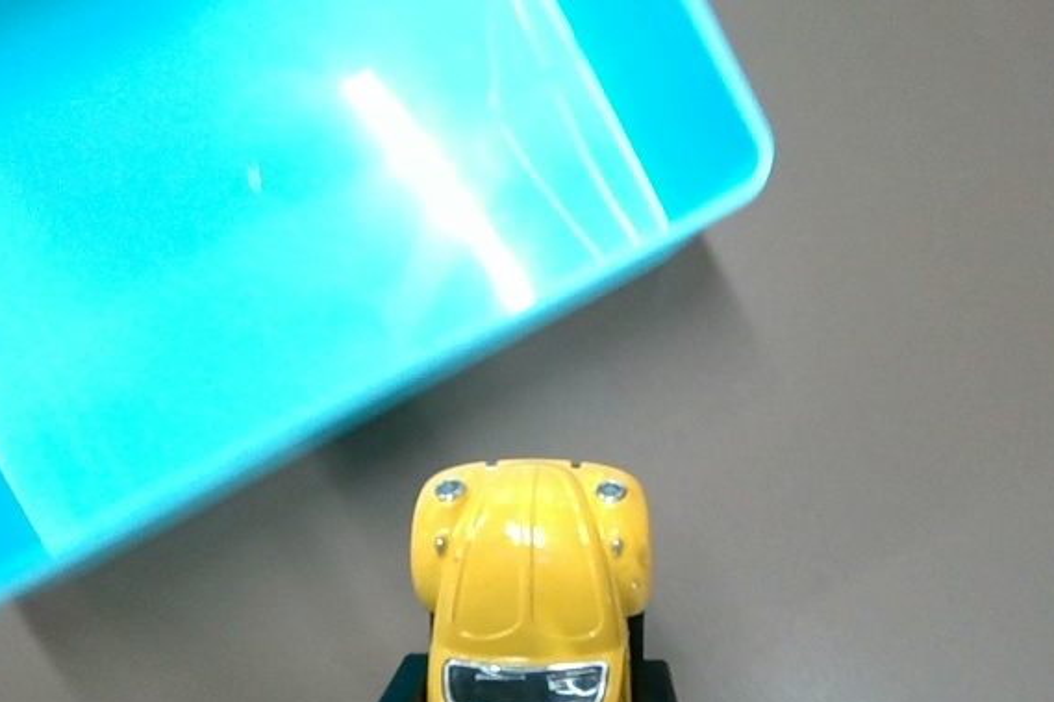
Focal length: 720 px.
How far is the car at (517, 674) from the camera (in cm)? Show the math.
True span ≈ 3.8 cm
Edge pixels: (428, 674), (630, 674)
Span in pixels = 630 - 428 = 202 px
Depth = focal length · true span / span in pixels = 720 · 3.8 / 202 = 13.5 cm
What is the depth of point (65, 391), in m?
0.301
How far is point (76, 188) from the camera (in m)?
0.300
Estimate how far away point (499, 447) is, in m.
0.310
